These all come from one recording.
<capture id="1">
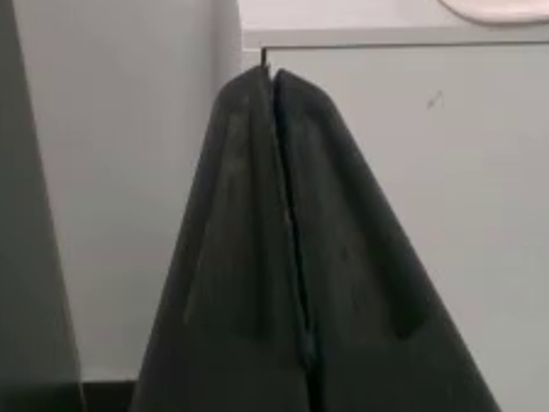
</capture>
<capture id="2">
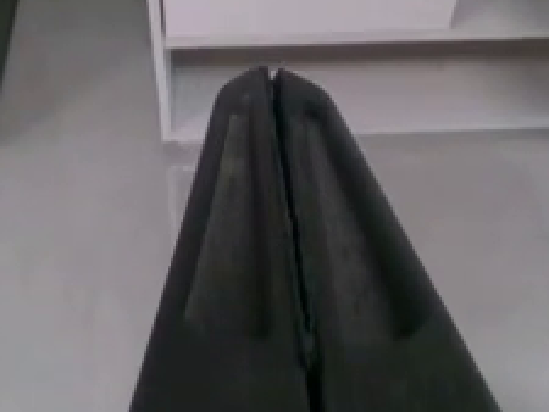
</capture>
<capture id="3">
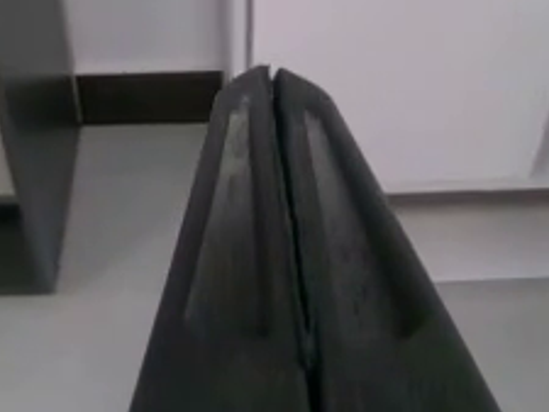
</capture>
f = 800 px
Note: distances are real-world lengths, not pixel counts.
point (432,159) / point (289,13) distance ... 8.7 in
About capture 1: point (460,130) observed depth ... 18.8 in
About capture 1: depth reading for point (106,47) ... 30.8 in
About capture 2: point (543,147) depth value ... 36.2 in
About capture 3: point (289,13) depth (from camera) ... 25.2 in
